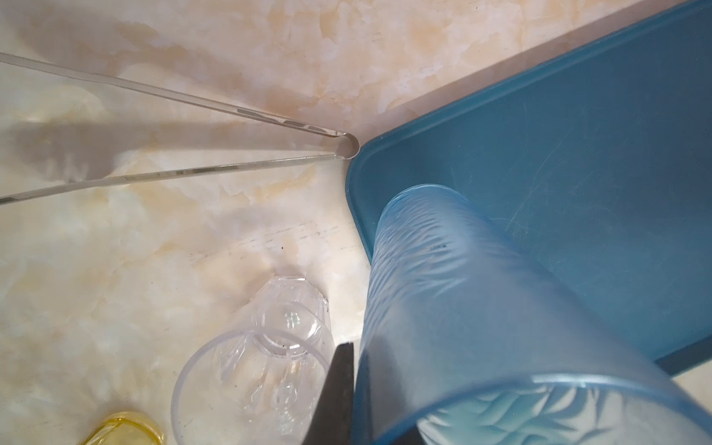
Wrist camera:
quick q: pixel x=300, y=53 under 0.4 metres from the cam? yes
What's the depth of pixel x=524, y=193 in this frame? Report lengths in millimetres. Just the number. 221
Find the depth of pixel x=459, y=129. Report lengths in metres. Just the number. 0.210
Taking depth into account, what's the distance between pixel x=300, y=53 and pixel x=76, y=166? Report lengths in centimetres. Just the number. 17.5
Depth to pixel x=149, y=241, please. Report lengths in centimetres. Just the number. 21.5
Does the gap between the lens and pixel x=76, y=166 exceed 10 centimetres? yes
